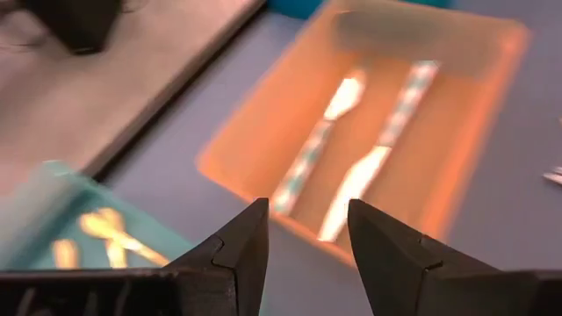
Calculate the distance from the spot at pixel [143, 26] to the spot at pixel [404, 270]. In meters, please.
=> Just about 2.433m.
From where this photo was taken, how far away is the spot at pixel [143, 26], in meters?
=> I'd say 2.032m.
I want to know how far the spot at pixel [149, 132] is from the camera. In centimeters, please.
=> About 35.0cm.
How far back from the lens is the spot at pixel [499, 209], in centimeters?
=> Roughly 23.4cm from the viewpoint.
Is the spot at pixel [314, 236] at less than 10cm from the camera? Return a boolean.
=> false
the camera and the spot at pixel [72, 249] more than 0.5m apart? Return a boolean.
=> false
